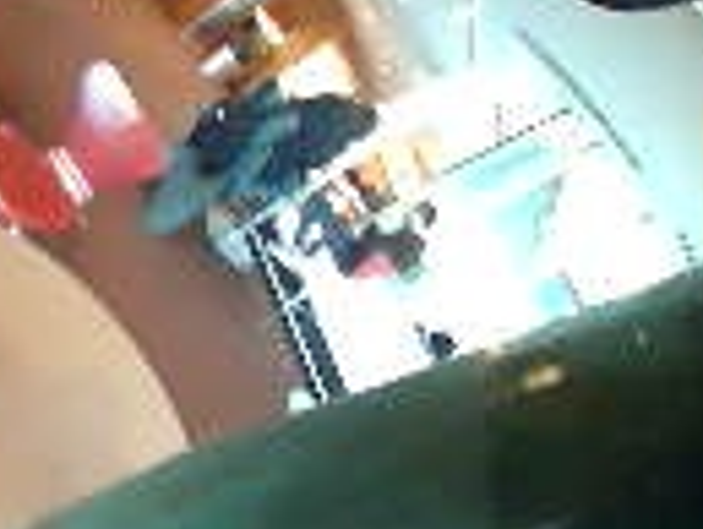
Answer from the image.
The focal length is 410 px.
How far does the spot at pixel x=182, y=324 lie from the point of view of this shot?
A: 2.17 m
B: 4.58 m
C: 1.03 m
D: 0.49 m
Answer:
A
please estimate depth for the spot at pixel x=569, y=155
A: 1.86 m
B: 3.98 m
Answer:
B
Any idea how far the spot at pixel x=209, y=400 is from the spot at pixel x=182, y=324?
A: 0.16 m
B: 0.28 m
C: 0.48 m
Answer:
C
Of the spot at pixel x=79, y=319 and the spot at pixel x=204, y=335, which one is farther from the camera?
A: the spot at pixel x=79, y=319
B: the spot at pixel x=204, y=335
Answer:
B
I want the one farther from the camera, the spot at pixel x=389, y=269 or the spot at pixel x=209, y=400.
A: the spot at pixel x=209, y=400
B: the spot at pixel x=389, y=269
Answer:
B
